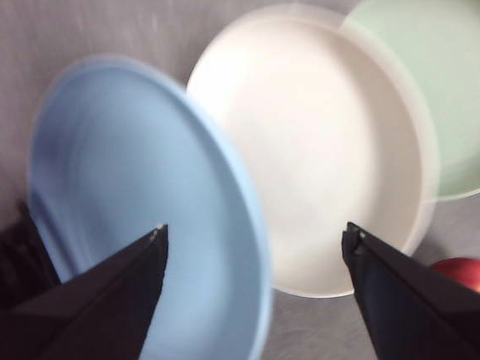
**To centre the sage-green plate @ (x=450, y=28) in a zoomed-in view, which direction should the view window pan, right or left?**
right

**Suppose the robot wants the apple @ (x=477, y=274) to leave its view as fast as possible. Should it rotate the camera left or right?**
left

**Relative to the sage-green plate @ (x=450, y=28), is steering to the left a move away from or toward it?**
away from

